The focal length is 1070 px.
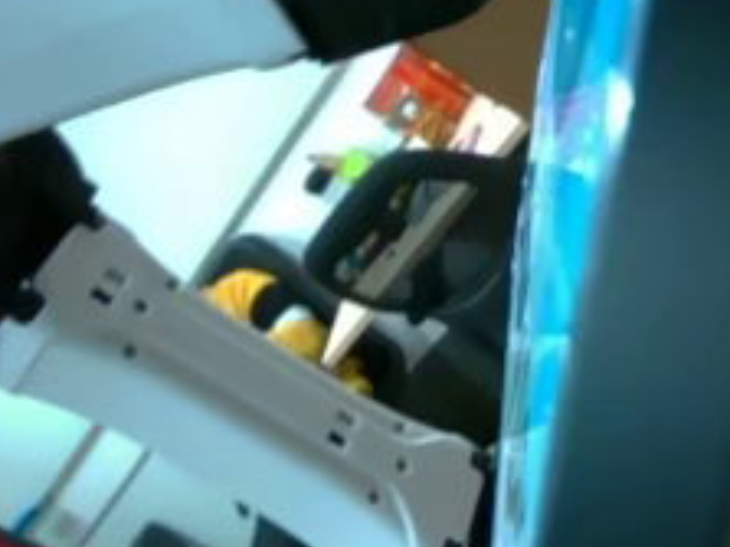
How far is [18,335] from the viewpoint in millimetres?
390

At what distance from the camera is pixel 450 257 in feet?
7.13

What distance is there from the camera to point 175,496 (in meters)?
3.27

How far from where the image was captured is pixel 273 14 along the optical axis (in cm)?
25.1

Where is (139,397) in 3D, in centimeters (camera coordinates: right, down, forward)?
(-8.0, 4.5, 40.6)

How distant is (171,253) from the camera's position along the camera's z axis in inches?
111.70

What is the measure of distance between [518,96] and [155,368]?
574 millimetres

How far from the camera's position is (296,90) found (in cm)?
257.8

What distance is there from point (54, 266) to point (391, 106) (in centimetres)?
210.4

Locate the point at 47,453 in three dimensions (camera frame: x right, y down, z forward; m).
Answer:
(-0.896, 0.516, 3.248)

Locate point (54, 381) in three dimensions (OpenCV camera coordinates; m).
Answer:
(-0.109, 0.038, 0.402)

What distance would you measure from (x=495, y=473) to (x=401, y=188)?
1551mm

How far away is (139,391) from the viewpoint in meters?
0.41

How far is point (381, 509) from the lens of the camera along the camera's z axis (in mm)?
421

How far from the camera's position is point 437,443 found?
1.461 ft
